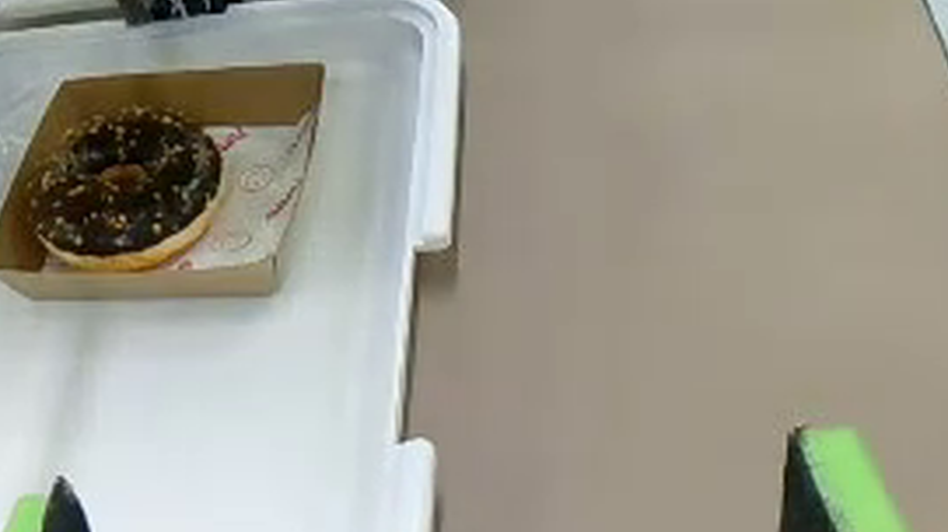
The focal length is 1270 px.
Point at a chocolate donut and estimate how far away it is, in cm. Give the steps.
Pixel: (127, 197)
Opposite edges: (33, 190), (222, 190)
Size in pixels = 222 - 33 = 189 px
Physical size ≈ 9.0 cm
Distance = focal length · physical size / size in pixels = 1270 · 9.0 / 189 = 60.5 cm
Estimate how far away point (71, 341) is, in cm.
55.1
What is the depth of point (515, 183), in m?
0.575
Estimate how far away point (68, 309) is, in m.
0.566
